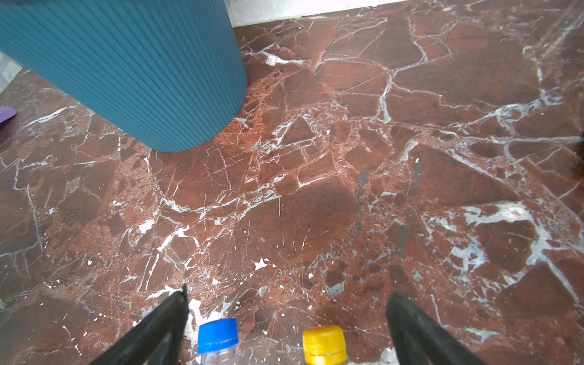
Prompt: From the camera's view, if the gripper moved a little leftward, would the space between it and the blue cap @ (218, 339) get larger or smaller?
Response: smaller

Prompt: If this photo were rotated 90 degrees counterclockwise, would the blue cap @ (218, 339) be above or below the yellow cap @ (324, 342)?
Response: below

